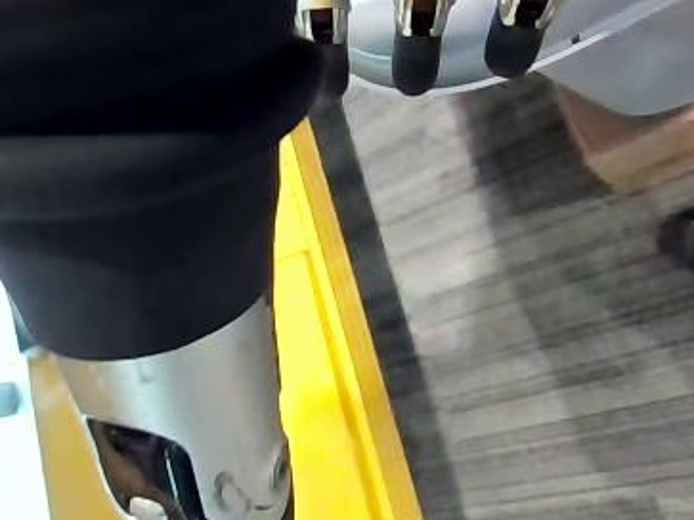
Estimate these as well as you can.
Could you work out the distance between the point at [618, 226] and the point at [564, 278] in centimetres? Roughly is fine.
7 cm
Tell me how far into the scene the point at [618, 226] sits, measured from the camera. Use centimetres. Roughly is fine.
59 cm
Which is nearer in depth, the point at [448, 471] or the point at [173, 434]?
the point at [173, 434]
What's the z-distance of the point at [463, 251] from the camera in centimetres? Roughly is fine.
68 cm
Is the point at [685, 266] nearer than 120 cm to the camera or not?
yes
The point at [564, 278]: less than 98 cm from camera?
yes
